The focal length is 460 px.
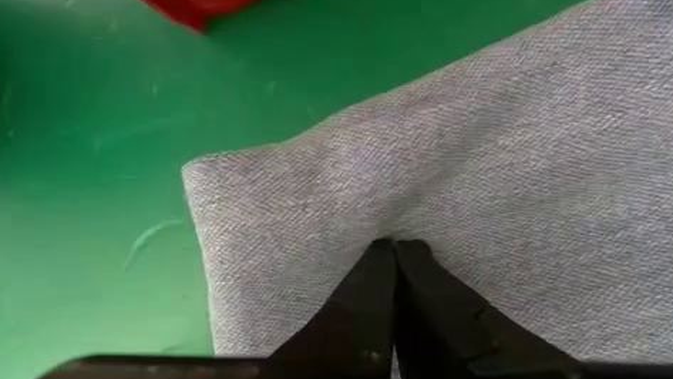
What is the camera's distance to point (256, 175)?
122 mm

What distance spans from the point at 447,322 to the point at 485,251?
45mm

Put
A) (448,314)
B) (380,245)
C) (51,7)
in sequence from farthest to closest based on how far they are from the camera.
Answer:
1. (51,7)
2. (380,245)
3. (448,314)

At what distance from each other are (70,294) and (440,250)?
10.9cm

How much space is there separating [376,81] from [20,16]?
12.9 centimetres

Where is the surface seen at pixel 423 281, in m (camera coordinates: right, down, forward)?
(0.015, 0.016, 0.082)

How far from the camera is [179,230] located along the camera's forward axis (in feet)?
0.425

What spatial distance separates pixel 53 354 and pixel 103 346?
0.060 ft

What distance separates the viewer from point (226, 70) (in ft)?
0.430

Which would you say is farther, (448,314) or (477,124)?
(477,124)

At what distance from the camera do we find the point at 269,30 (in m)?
0.129

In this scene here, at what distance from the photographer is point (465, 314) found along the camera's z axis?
0.227 ft

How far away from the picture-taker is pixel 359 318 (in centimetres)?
6.8

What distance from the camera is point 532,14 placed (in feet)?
0.359

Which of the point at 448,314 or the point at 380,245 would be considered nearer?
the point at 448,314

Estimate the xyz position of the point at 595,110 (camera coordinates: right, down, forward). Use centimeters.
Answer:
(5.9, -1.8, 10.4)

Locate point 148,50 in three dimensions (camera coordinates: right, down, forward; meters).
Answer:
(-0.057, -0.042, 0.140)

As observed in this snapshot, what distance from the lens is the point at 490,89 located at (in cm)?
10.9

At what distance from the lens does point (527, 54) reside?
0.108 m

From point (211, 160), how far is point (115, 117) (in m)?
0.039

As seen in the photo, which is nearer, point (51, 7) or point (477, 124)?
point (477, 124)

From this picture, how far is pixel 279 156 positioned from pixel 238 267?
0.031 m

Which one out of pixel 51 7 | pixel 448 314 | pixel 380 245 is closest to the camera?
pixel 448 314
